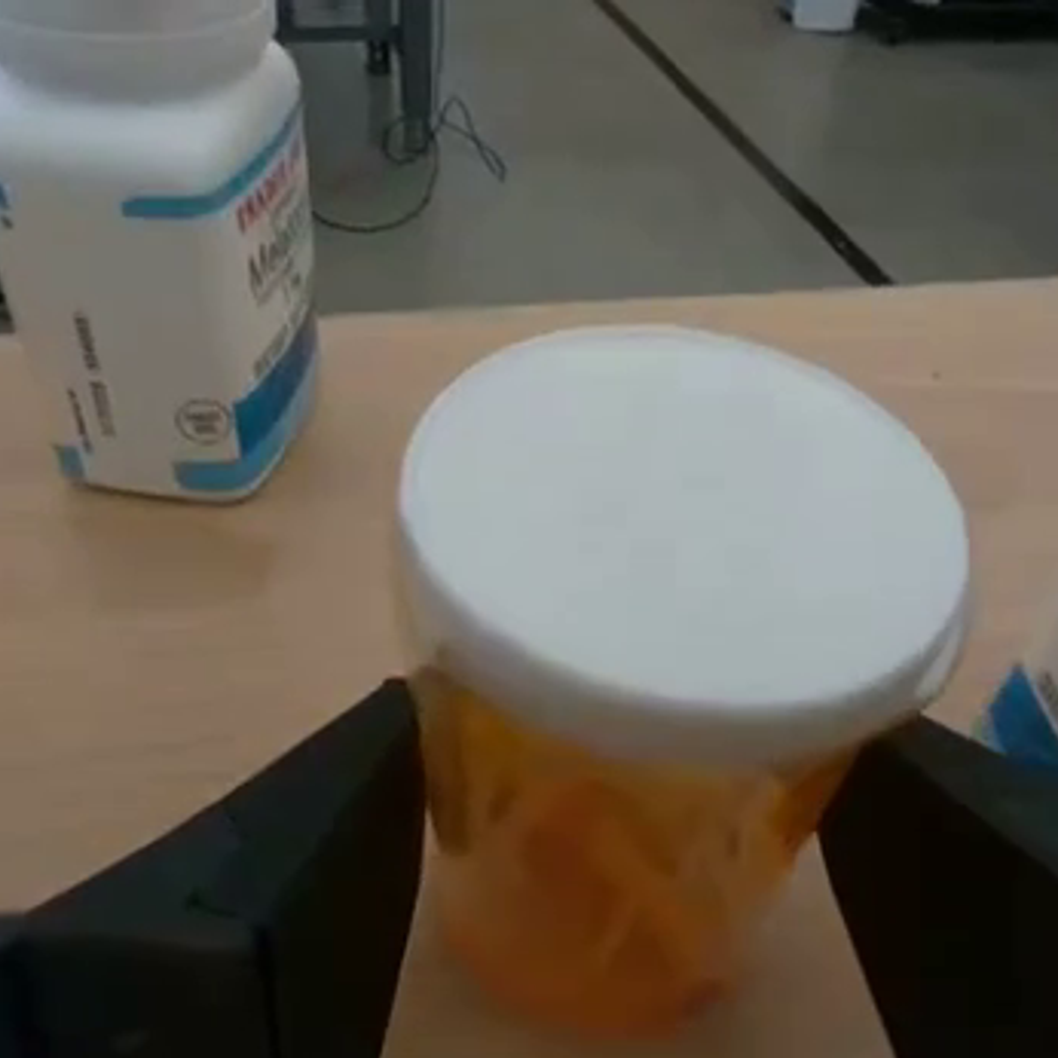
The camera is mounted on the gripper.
If the white bottle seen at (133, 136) were picked up and set down at the white cap seen at (689, 551), it would have traveled across the image to the right.
Looking at the image, the white bottle is positioned relative to the white cap seen at (689, 551) in this vertical direction: up.
the white cap seen at (689, 551) is the destination; in depth from the camera, the white bottle goes closer
